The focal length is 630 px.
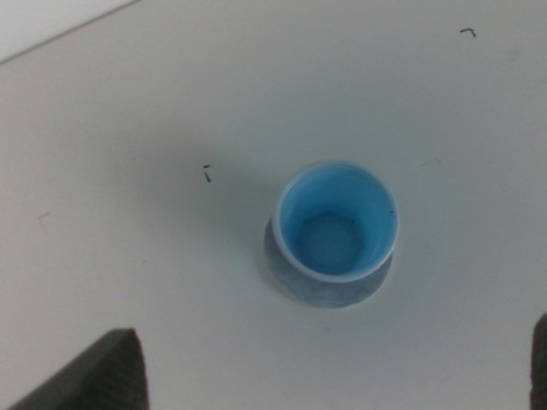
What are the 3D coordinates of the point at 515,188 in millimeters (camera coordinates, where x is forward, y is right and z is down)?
(460, 180, -13)

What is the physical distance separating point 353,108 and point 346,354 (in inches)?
7.33

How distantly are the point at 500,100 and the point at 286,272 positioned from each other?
0.22 meters

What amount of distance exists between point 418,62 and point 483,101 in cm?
5.9

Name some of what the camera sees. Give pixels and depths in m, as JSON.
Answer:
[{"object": "mat", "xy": [283, 274], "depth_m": 0.432}, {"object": "cup", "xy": [333, 231], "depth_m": 0.436}]

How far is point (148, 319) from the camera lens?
429 millimetres

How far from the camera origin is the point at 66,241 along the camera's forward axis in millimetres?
444

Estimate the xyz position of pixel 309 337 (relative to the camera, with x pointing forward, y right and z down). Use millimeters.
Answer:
(423, 24, 89)

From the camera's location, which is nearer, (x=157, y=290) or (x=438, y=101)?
(x=157, y=290)

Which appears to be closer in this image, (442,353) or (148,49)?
(442,353)

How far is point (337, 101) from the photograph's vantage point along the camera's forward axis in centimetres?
48.4

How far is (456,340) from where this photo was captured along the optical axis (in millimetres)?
422

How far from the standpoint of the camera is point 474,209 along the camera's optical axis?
45.6 centimetres

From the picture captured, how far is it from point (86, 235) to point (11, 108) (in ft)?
0.36

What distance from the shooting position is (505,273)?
43.8 cm

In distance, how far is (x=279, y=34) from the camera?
49.6cm

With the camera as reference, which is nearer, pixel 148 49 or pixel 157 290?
pixel 157 290

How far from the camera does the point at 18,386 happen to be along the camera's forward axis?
0.42 meters
